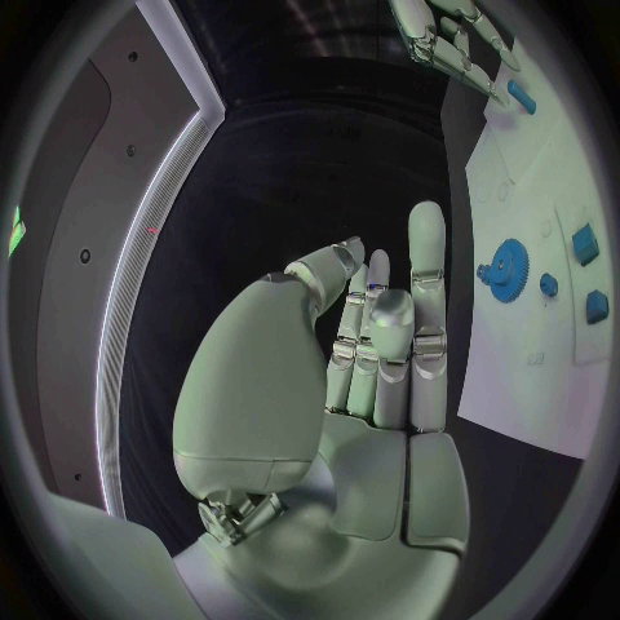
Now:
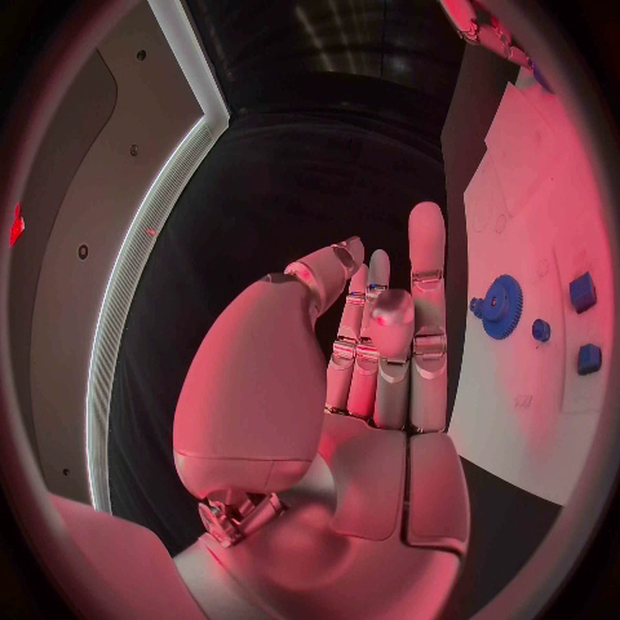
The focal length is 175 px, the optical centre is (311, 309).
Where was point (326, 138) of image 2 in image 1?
[324, 124]
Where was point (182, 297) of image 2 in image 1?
[187, 291]
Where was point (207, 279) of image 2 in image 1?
[211, 271]
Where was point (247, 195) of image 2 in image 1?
[247, 185]
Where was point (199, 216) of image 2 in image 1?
[200, 210]
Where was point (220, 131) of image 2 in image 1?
[216, 124]
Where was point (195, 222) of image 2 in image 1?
[196, 216]
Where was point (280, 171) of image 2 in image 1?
[280, 158]
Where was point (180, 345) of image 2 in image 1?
[186, 339]
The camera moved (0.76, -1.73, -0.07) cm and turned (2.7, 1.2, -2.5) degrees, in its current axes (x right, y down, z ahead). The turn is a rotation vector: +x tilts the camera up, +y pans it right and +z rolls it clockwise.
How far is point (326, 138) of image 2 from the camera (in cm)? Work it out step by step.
Match in image 1: (324, 124)
Lens distortion: small
With the camera's turn undone = (324, 124) rotated by (-2.7, -1.2, 2.5) degrees = (327, 142)
Disparity in y = 142 - 138 = 4 px, too small to triangulate
Depth by eye ≈ 76.6 cm
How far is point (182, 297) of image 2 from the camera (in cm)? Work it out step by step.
Match in image 1: (187, 291)
Lens distortion: too large to triangulate
Depth by eye ≈ 71.5 cm
